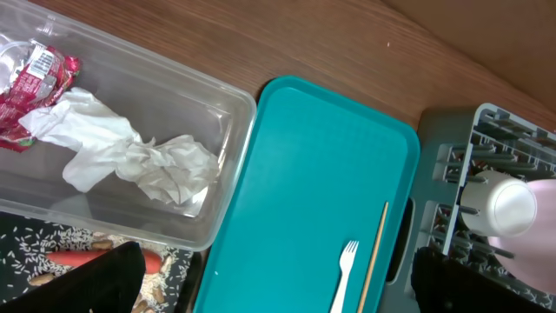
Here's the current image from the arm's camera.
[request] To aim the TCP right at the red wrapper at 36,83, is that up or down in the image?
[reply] Up, toward the red wrapper at 36,83.
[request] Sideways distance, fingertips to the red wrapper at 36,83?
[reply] Close to 0.256 m left.
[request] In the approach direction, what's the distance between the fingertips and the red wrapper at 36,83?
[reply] Roughly 0.227 m.
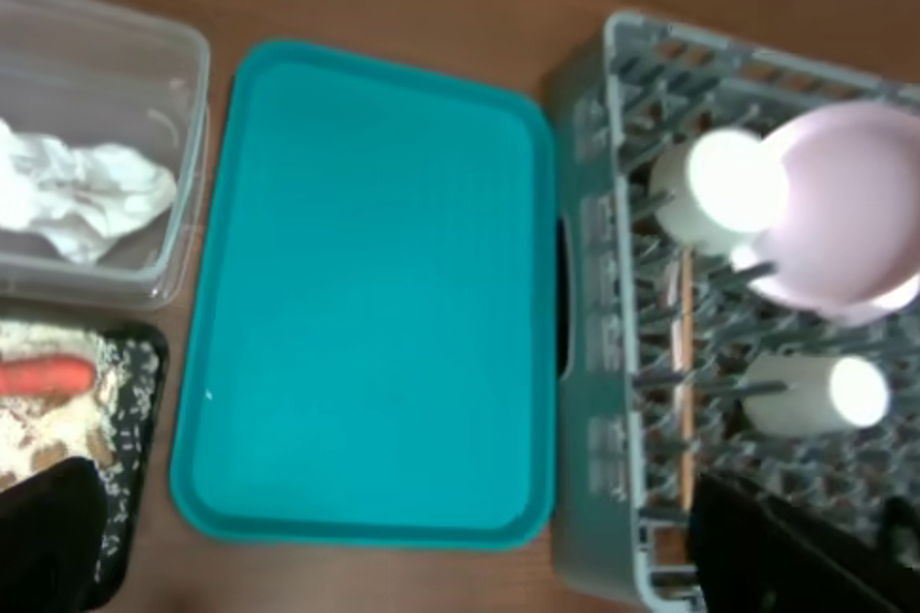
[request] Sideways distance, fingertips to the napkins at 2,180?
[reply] Close to 0.281 m left.
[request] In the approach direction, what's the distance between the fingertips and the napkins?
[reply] Roughly 0.344 m.
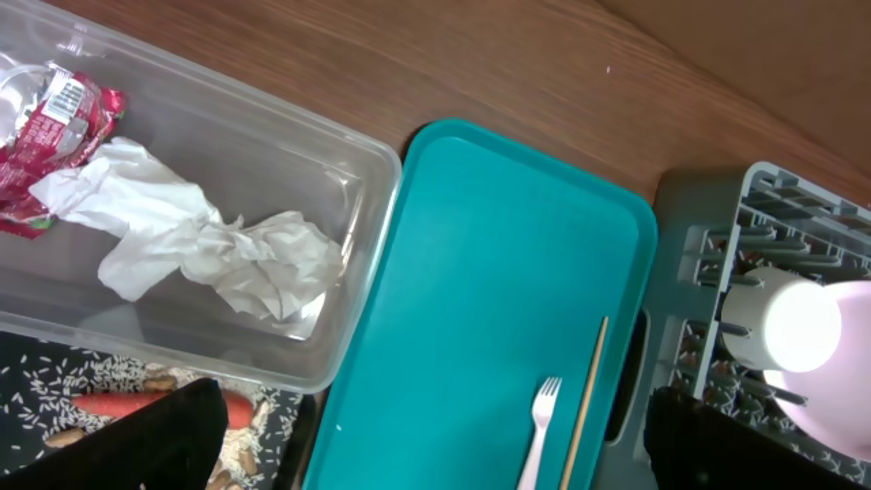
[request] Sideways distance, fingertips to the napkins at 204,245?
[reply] Close to 0.179 m left.
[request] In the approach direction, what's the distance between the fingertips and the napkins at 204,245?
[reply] Roughly 0.233 m.
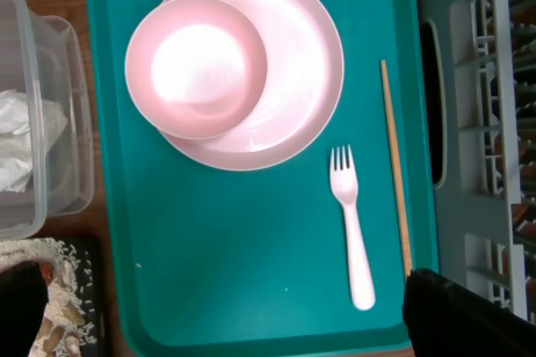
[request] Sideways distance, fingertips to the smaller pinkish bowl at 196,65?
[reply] Close to 0.029 m left.
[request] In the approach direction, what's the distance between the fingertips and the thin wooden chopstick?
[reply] Roughly 0.245 m.
